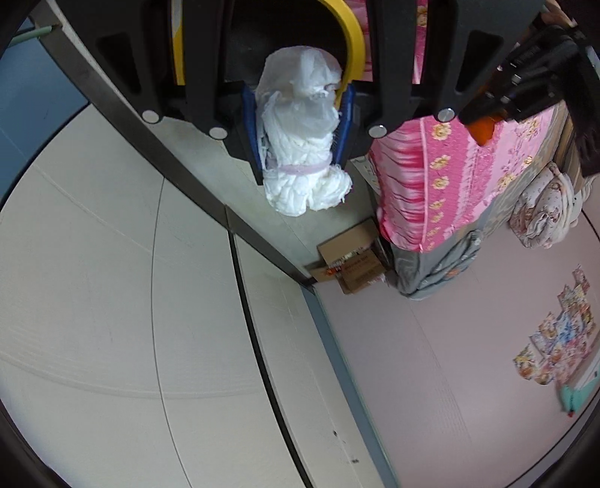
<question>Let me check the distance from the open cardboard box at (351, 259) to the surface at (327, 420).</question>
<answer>1091 millimeters</answer>
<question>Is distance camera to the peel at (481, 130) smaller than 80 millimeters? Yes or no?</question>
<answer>no</answer>
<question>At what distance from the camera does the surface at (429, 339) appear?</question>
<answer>1355 millimeters</answer>
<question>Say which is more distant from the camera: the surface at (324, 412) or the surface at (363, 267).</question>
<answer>the surface at (363, 267)</answer>
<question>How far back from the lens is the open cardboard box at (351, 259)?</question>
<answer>1598 millimeters</answer>
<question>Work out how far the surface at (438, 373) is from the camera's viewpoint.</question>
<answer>1194 millimeters</answer>
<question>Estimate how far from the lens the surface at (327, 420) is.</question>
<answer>720 millimeters</answer>
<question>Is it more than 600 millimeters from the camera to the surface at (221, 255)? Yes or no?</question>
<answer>yes</answer>
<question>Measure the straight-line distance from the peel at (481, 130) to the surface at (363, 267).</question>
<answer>1459 millimeters</answer>
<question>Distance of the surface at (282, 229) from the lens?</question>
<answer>1368 millimeters</answer>
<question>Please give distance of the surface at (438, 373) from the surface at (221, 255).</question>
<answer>1631 millimeters</answer>
